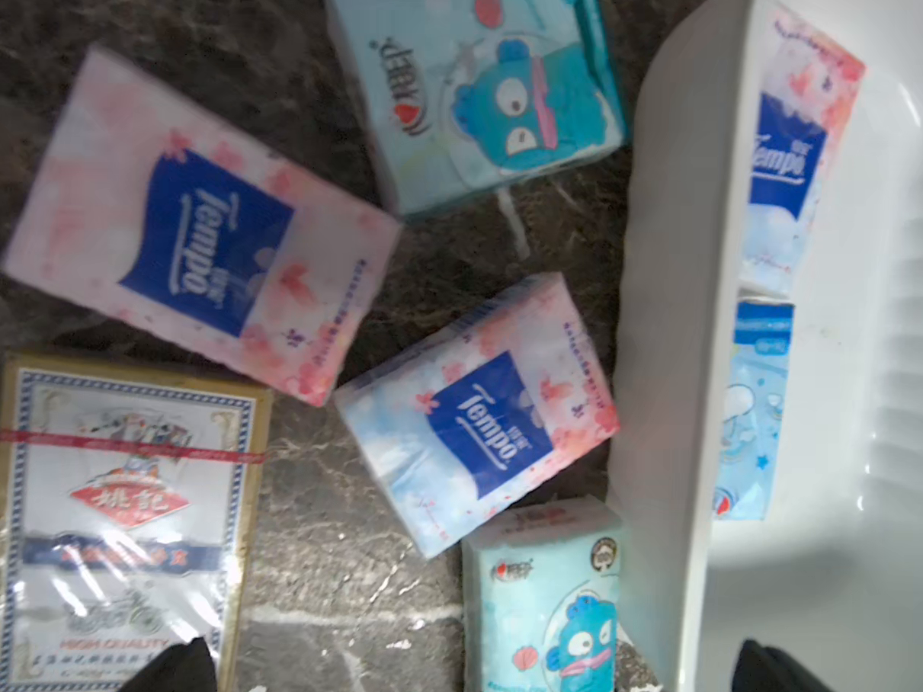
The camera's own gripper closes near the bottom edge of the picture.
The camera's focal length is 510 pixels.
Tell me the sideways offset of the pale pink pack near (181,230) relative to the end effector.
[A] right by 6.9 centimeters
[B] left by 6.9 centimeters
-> [B] left by 6.9 centimeters
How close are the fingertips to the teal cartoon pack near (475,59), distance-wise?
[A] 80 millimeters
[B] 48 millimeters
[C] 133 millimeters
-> [C] 133 millimeters
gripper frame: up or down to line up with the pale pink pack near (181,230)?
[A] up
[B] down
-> [A] up
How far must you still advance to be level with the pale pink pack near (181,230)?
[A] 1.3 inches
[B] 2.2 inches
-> [B] 2.2 inches
